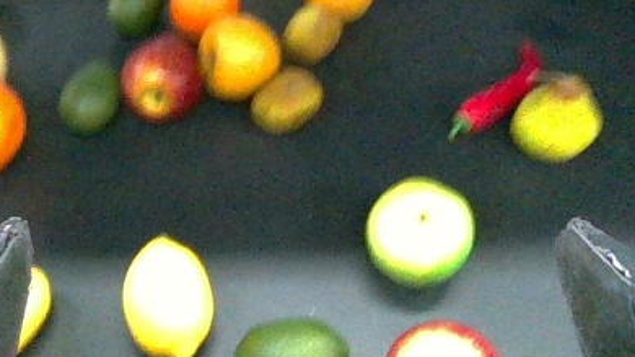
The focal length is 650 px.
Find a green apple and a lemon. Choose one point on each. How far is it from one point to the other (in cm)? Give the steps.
Green apple: at (422, 220), depth ~ 51.2 cm
Lemon: at (168, 302), depth ~ 48.4 cm
Difference across the image ~ 20.6 cm
Depth difference = 51.2 - 48.4 = 2.8 cm
Straight-line distance = sqrt(difference across the image**2 + depth difference**2) = sqrt(20.6**2 + 2.8**2) = 20.8 cm
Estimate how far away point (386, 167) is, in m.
0.625
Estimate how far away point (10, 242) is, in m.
0.091
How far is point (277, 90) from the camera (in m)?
0.647
